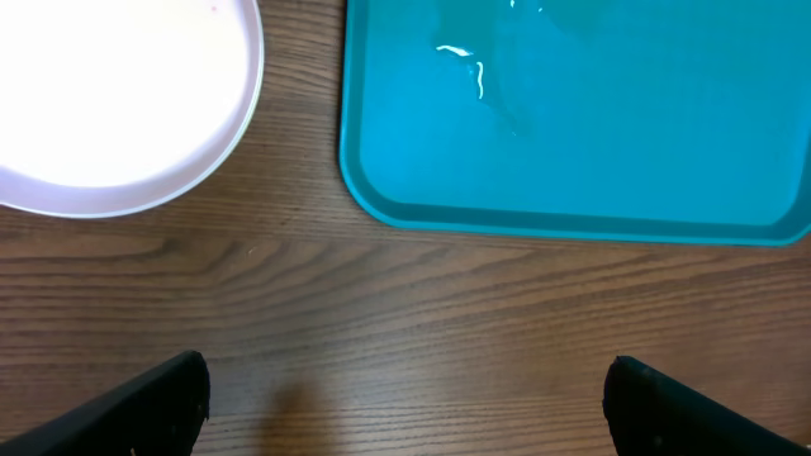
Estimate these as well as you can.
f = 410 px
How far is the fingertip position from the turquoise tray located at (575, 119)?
264 mm.
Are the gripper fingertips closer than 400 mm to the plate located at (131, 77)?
Yes.
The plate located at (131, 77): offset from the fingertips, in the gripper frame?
155 mm left, 48 mm up, 172 mm forward.
